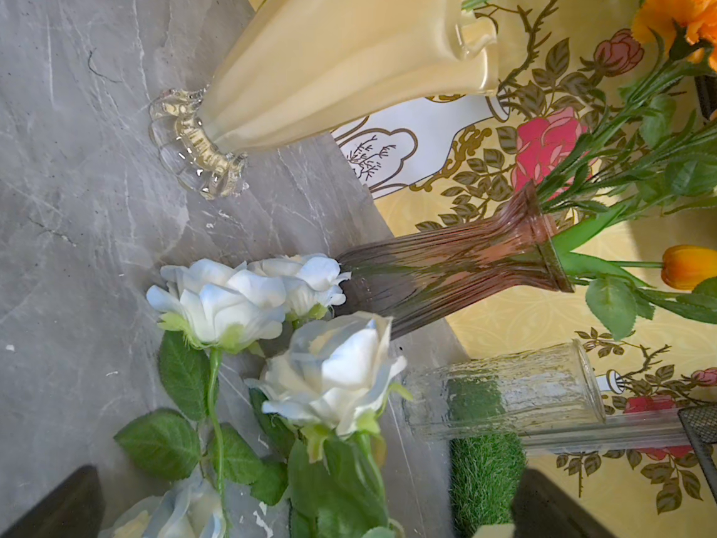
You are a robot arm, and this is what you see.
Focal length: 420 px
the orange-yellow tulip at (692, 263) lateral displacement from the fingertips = 31 cm to the right
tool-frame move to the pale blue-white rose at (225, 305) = 5 cm to the left, 6 cm down, 16 cm forward
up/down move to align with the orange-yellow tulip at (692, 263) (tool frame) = 7 cm down
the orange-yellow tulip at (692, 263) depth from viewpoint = 33 cm
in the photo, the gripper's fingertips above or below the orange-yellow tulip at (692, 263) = below
